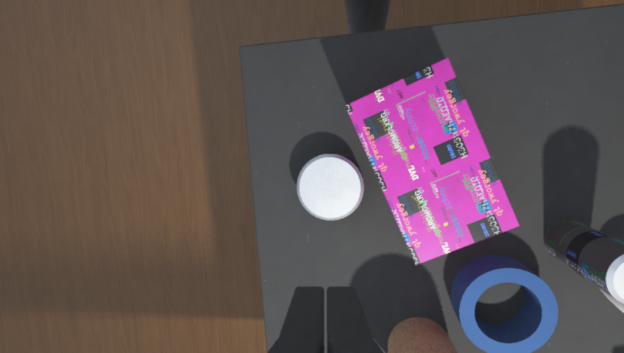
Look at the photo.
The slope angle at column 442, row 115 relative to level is 0°.
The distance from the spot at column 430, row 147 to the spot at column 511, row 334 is 10.5 inches.
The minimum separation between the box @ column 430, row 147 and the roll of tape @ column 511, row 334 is 2.1 inches.
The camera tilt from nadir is 10°.
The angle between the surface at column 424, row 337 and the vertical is 4°.
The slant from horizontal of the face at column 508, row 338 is 90°.
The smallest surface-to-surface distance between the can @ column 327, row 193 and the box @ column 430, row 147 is 0.7 inches.
